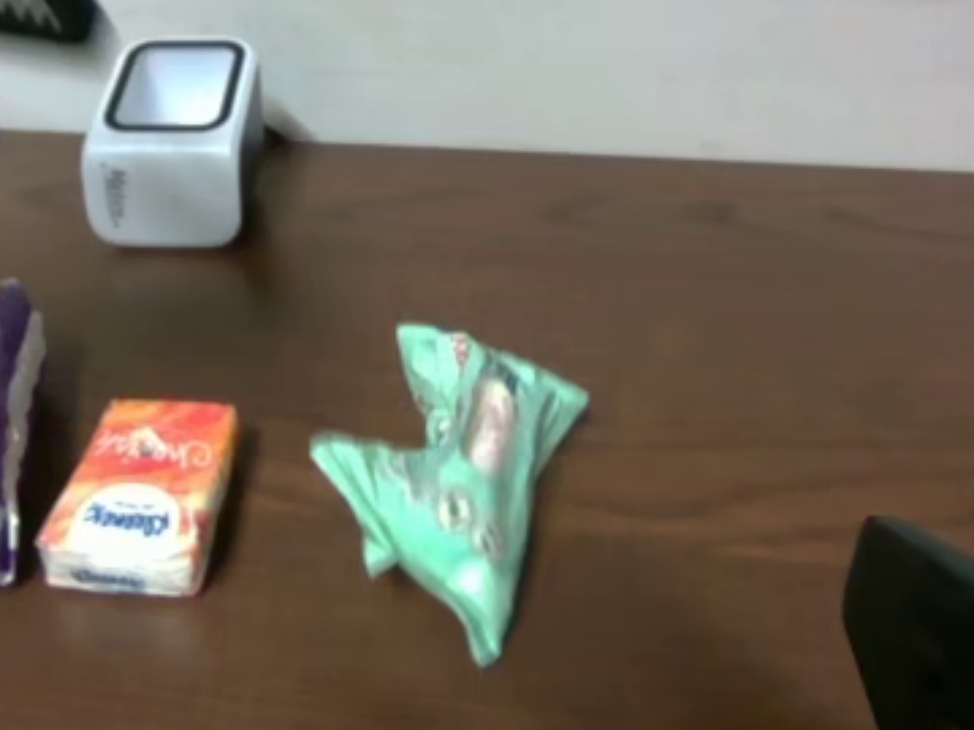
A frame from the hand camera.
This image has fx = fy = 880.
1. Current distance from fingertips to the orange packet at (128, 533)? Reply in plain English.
From the fingertips, the distance to the orange packet at (128, 533) comes to 210 millimeters.
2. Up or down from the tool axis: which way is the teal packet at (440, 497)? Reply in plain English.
To aim directly at the teal packet at (440, 497), the end effector must shift, in its own frame, down.
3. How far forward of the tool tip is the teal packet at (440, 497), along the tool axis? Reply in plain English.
The forward offset of the teal packet at (440, 497) from the gripper's fingertips along the tool axis is 154 millimeters.
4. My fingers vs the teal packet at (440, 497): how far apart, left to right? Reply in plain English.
With respect to the gripper tips, the lateral displacement of the teal packet at (440, 497) is 16 millimeters to the right.
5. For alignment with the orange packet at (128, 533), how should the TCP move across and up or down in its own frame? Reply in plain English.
To line the gripper up with the orange packet at (128, 533) in its own frame, it should move 84 millimeters to the left and 117 millimeters down.
